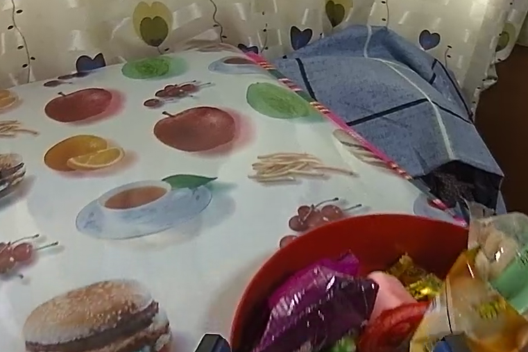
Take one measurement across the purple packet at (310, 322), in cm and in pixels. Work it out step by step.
True span ~ 3.5 cm
Endpoints: (286, 281), (324, 347)
Span in the image = sqrt((324 - 286)**2 + (347 - 281)**2) = 76 px
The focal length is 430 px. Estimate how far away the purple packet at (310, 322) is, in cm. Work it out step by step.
Depth = focal length * true span / span in the image = 430 * 3.5 / 76 = 19.8 cm
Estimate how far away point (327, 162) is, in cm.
39.2
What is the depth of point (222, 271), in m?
0.278
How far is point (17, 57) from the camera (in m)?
0.420
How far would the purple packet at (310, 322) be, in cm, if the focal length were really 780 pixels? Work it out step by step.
Depth = focal length * true span / span in the image = 780 * 3.5 / 76 = 35.9 cm
